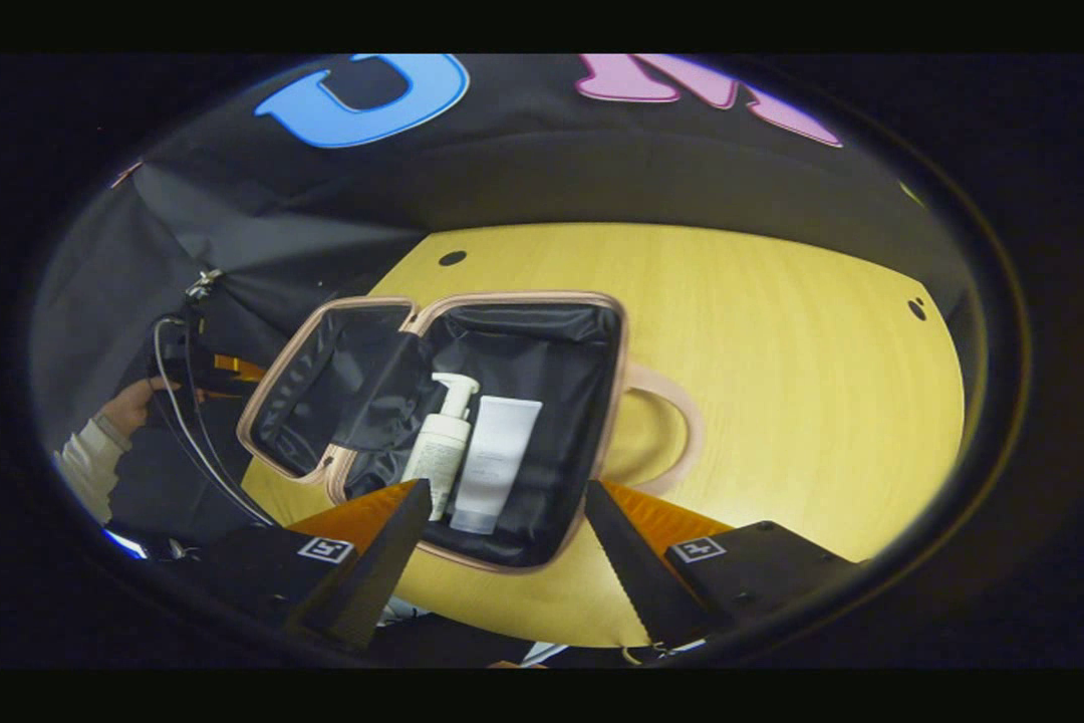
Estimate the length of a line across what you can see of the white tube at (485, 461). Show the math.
Actual size ≈ 5.0 cm
Opposite edges: (466, 457), (517, 470)
Size in pixels = √((517 - 466)² + (470 - 457)²) = 53 px
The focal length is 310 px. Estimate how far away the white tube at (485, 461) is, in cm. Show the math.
Distance = focal length × actual size / size in pixels = 310 × 5.0 / 53 = 29.2 cm
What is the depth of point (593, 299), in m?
0.264
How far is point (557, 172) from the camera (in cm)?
33.5
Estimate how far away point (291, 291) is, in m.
0.529
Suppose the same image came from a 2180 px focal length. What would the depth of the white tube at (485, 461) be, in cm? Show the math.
Distance = focal length × actual size / size in pixels = 2180 × 5.0 / 53 = 205.7 cm
